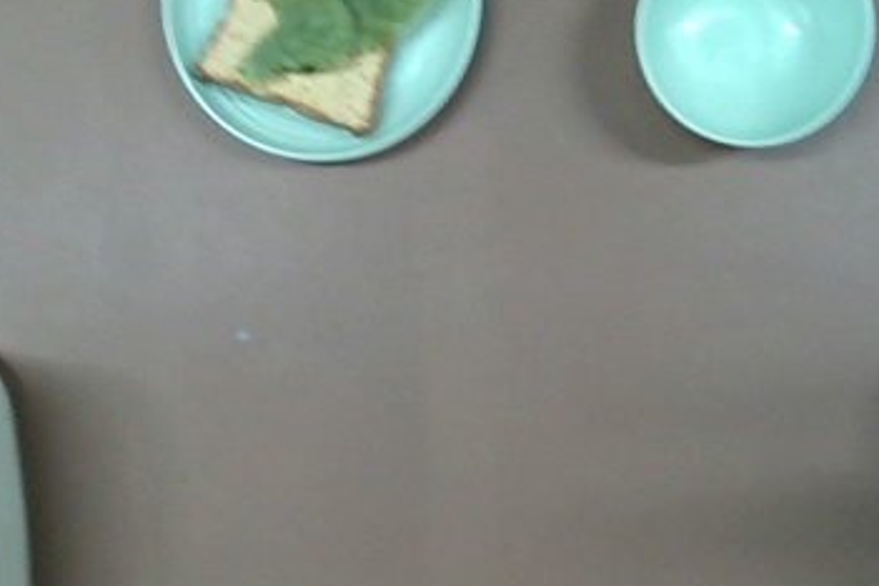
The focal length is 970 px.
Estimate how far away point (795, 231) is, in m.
0.613
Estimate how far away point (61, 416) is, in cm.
65.3
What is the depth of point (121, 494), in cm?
65.4
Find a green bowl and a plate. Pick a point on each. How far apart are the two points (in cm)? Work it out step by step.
Green bowl: at (757, 11), depth: about 59.3 cm
Plate: at (434, 56), depth: about 61.0 cm
Difference in the image plane: about 19.9 cm
Depth difference = 61.0 - 59.3 = 1.7 cm
Total distance = sqrt(difference in the image plane^2 + depth difference^2) = sqrt(19.9^2 + 1.7^2) = 20.0 cm
